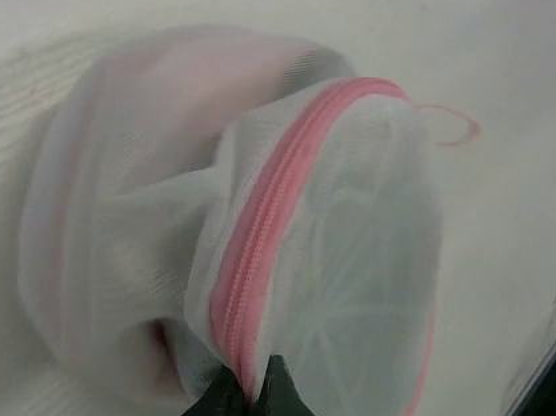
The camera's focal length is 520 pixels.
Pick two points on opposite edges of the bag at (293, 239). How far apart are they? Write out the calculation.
Actual span ≈ 16.2 cm
Edge pixels: (35, 169), (434, 278)
Span in the image = √((434 - 35)² + (278 - 169)²) = 414 px
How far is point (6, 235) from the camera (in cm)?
19.3
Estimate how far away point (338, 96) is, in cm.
12.8
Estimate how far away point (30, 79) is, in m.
0.20
